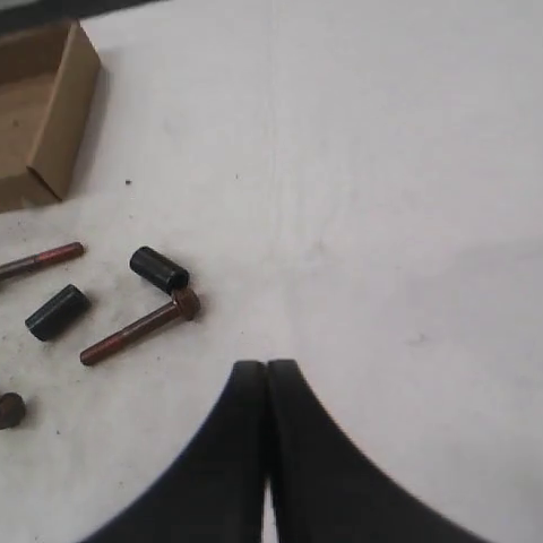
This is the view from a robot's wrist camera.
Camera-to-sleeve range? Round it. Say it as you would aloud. Thirty-two centimetres.
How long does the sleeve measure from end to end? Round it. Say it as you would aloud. Four centimetres.
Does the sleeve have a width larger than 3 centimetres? Nope.
